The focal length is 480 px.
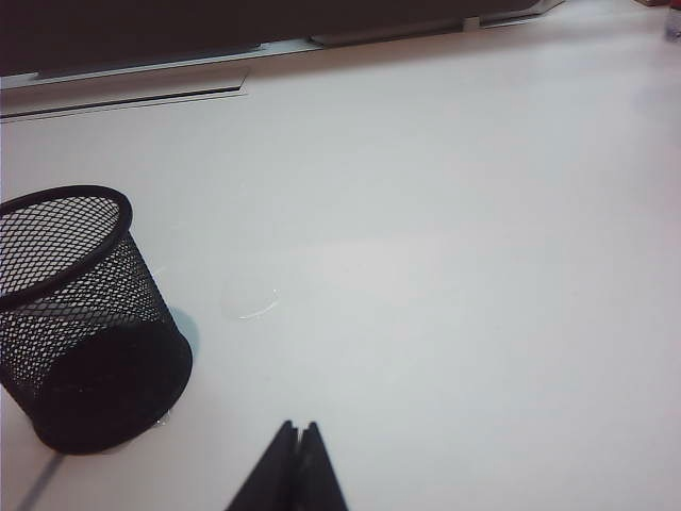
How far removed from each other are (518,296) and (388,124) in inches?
10.47

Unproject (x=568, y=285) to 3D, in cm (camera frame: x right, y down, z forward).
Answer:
(13.0, 1.9, 28.5)

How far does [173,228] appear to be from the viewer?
38.5 centimetres

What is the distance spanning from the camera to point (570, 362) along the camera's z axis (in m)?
0.243

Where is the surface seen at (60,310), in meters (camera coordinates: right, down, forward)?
(-0.117, 0.023, 0.198)

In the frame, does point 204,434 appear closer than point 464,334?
Yes

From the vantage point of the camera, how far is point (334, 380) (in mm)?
252

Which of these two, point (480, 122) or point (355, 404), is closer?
point (355, 404)

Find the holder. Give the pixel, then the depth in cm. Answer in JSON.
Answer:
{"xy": [80, 320], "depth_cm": 20.7}

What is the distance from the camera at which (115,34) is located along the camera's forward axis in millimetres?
706

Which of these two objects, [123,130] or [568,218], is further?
[123,130]

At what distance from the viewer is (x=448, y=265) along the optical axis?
1.021 ft

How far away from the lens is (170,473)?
0.731 ft

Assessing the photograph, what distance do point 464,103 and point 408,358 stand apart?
0.339m

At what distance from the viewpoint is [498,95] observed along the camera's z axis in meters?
0.513

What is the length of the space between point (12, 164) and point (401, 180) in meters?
0.427

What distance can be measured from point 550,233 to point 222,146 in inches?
12.96

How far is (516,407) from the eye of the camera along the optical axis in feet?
0.747
